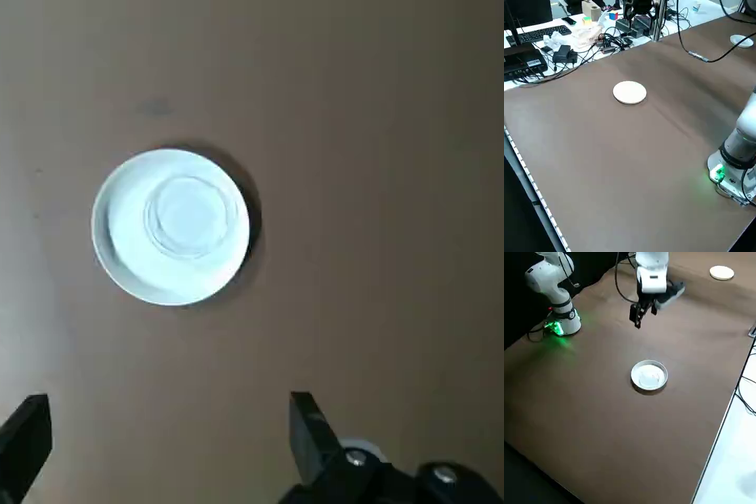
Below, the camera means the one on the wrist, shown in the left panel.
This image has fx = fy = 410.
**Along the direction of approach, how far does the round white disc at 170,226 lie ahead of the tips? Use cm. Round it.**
34 cm

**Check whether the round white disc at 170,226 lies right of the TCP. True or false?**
false

